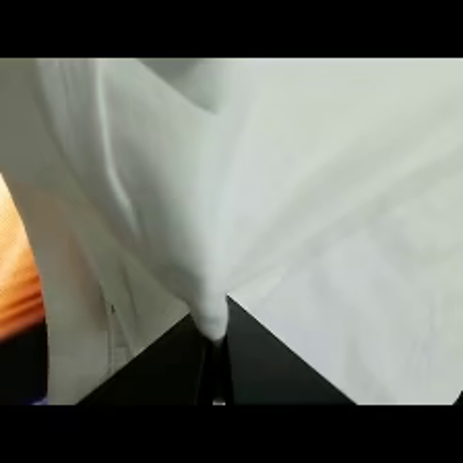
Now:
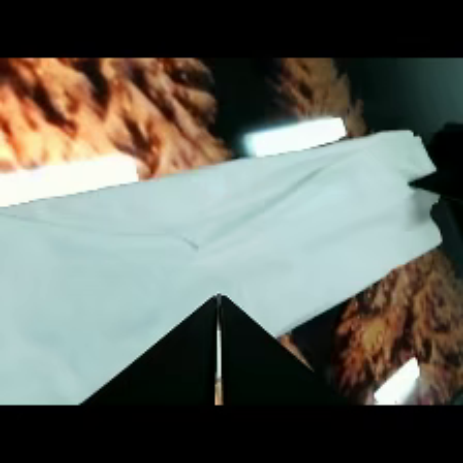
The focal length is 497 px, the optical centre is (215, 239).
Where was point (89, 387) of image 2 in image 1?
[285, 296]
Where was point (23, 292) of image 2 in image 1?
[239, 153]
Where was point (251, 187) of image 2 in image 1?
out of view
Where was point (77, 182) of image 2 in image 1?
out of view
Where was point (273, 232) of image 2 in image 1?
out of view
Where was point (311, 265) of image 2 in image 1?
out of view
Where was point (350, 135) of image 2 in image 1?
out of view
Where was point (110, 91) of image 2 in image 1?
out of view
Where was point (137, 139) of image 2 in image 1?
out of view
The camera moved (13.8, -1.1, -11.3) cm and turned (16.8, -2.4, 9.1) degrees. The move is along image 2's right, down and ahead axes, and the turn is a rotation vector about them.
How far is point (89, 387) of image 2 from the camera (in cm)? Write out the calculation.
Match in image 1: (285, 296)
Lens distortion: small
Corrected for the turn = (285, 296) rotated by (-16.8, 2.4, -9.1) degrees = (334, 439)
Parallax in x = 334 - 89 = 245 px
Pixels from centre = 334 - 215 = 119 px
Depth = (focal length * move right - pixels from centre * move ahead) / parallax = (497 * 13.8 - 119 * (-11.3)) / 245 = (6858.6 - (-1344.7)) / 245 = 8203.3 / 245 = 33.5 cm
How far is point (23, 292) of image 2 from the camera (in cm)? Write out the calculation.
Match in image 1: (239, 153)
Lens distortion: small
Corrected for the turn = (239, 153) rotated by (-16.8, 2.4, -9.1) degrees = (257, 295)
Parallax in x = 257 - 23 = 234 px
Pixels from centre = 257 - 215 = 42 px
Depth = (focal length * move right - pixels from centre * move ahead) / parallax = (497 * 13.8 - 42 * (-11.3)) / 234 = (6858.6 - (-474.6)) / 234 = 7333.2 / 234 = 31.3 cm
